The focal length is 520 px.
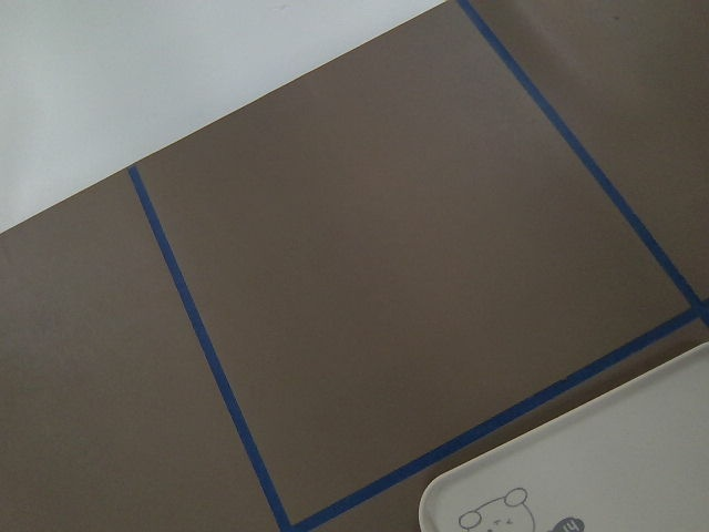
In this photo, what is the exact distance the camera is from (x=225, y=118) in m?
0.533

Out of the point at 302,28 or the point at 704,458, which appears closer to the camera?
the point at 704,458

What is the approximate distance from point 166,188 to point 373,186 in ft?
0.686

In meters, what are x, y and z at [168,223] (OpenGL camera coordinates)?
(-0.184, 0.045, -0.508)

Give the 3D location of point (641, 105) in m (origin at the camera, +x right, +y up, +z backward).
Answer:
(0.274, 0.156, -0.490)

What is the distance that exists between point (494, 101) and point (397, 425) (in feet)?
1.056

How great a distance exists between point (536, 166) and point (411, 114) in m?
0.131

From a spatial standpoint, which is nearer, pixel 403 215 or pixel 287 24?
pixel 403 215

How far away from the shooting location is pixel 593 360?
434 millimetres

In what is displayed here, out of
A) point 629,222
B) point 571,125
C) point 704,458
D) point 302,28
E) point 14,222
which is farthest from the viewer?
point 302,28

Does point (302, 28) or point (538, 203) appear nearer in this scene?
point (538, 203)

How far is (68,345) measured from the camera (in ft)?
1.594

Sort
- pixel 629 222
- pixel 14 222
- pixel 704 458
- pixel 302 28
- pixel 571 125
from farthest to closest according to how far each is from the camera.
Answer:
pixel 302 28, pixel 14 222, pixel 571 125, pixel 629 222, pixel 704 458

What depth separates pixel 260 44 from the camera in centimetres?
67.7

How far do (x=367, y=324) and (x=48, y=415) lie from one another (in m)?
0.304

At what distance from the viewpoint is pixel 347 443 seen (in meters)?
0.437

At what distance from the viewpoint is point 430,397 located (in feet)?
1.444

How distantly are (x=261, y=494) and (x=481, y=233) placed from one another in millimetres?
298

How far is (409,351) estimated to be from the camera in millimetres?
452

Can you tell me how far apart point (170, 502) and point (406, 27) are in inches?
20.09

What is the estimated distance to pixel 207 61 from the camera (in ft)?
2.216

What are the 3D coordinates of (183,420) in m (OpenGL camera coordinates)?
(-0.152, -0.134, -0.456)

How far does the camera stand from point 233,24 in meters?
0.689
